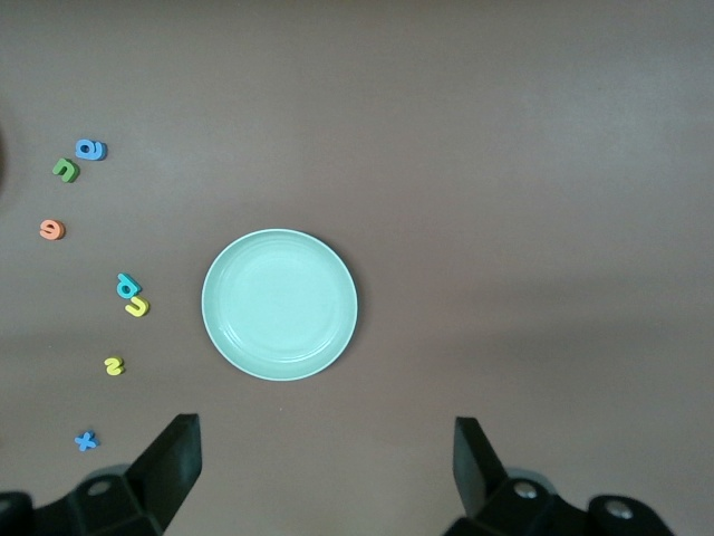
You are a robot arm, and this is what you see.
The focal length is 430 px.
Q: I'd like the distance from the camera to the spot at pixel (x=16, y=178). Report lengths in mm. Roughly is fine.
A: 553 millimeters
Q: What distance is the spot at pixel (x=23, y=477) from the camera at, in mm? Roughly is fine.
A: 618 millimeters
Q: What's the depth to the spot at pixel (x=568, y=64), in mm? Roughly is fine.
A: 523 millimeters
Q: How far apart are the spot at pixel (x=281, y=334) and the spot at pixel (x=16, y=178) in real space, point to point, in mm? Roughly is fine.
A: 398 millimeters
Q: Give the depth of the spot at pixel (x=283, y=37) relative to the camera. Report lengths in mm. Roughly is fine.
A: 523 millimeters
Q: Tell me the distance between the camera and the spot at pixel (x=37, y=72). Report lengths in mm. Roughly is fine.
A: 533 millimeters
